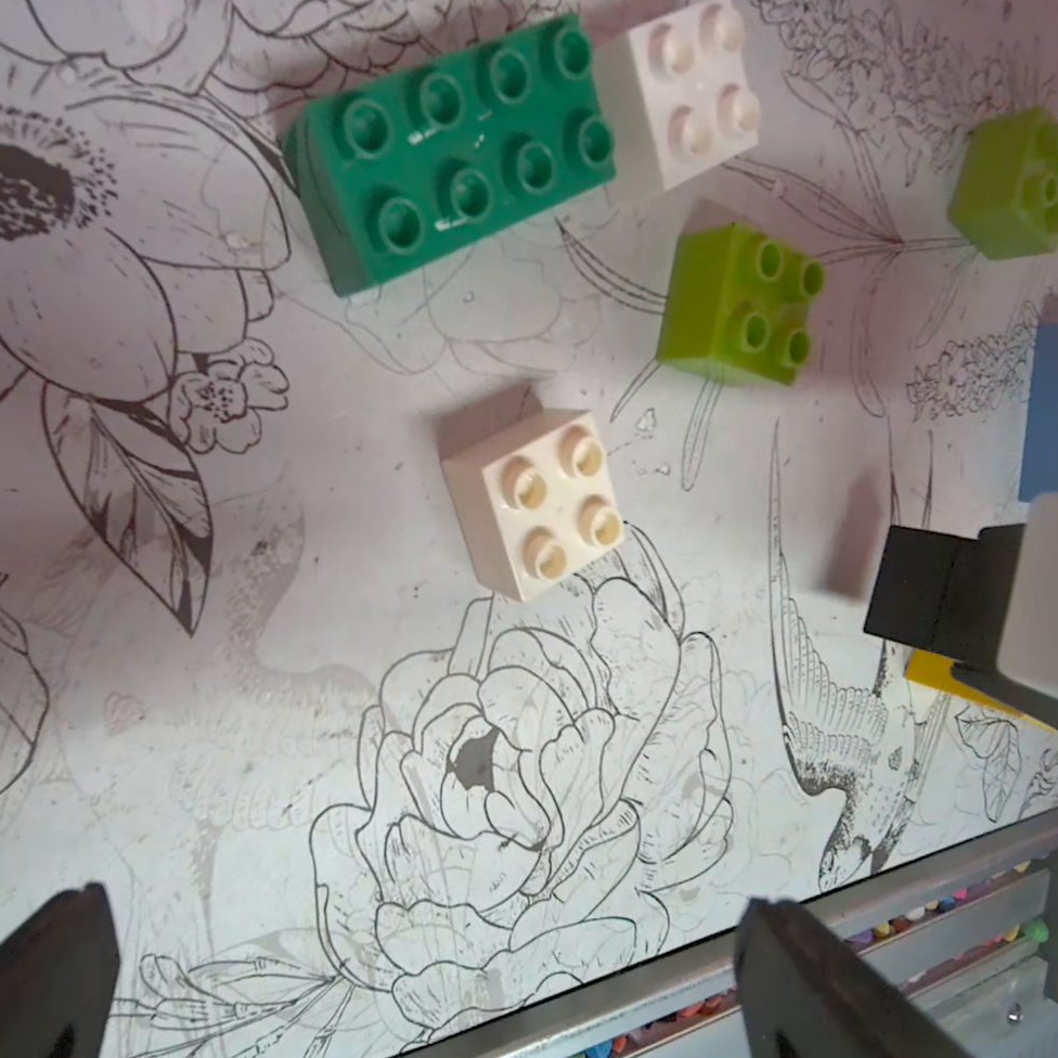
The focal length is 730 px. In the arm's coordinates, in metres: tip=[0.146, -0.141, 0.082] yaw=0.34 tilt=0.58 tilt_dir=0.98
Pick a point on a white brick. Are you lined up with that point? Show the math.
White brick: at (691, 91)
Where the gripper would land: (276, 724)
Offset right in the image ~ 0.092 m
Offset up in the image ~ 0.131 m
Image right, in the arm's axes = (cos(yaw), sin(yaw)) = (cos(0.34), sin(0.34)) = (0.943, 0.333)
Image up, in the arm's axes = (-sin(yaw), cos(yaw)) = (-0.333, 0.943)
Move = offset right * image right + offset up * image up = 0.092 * (0.943, 0.333) + 0.131 * (-0.333, 0.943) = (0.043, 0.154) m
Target = tip + move = (0.146, -0.141) + (0.043, 0.154) = (0.189, 0.013) m
Length of the move = sqrt(0.043**2 + 0.154**2) = 0.160 m
Lined up (within 0.02 m)? 0.160 >= 0.02, so no
